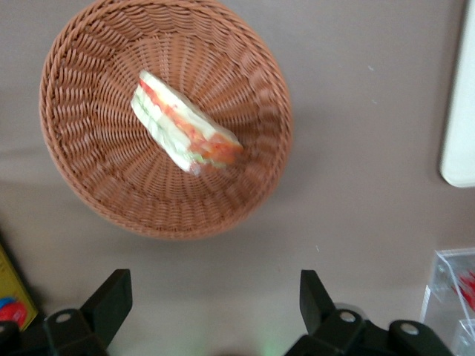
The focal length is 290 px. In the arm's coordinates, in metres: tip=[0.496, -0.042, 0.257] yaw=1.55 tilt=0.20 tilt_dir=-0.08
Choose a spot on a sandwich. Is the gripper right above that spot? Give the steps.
Sandwich: at (182, 126)
Spot straight below the gripper: (231, 154)
Error right in the picture ≈ -0.046 m
Error up in the picture ≈ 0.056 m
Picture right, in the arm's axes = (cos(yaw), sin(yaw)) = (cos(1.55), sin(1.55)) = (0.021, 1.000)
Picture up, in the arm's axes = (-sin(yaw), cos(yaw)) = (-1.000, 0.021)
Move = error right * picture right + error up * picture up = -0.046 * (0.021, 1.000) + 0.056 * (-1.000, 0.021) = (-0.057, -0.045) m
Target = tip + move = (0.496, -0.042) + (-0.057, -0.045) = (0.439, -0.087) m
Length of the move = sqrt((-0.057)^2 + (-0.045)^2) = 0.073 m
Lined up (within 0.02 m)? 0.073 >= 0.02, so no
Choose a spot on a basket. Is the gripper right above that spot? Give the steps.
Basket: at (96, 170)
Spot straight below the gripper: (231, 154)
Error right in the picture ≈ -0.183 m
Error up in the picture ≈ -0.014 m
Picture right, in the arm's axes = (cos(yaw), sin(yaw)) = (cos(1.55), sin(1.55)) = (0.021, 1.000)
Picture up, in the arm's axes = (-sin(yaw), cos(yaw)) = (-1.000, 0.021)
Move = error right * picture right + error up * picture up = -0.183 * (0.021, 1.000) + (-0.014) * (-1.000, 0.021) = (0.010, -0.183) m
Target = tip + move = (0.496, -0.042) + (0.010, -0.183) = (0.506, -0.225) m
Length of the move = sqrt(0.010^2 + (-0.183)^2) = 0.183 m
Lined up (within 0.02 m)? 0.183 >= 0.02, so no
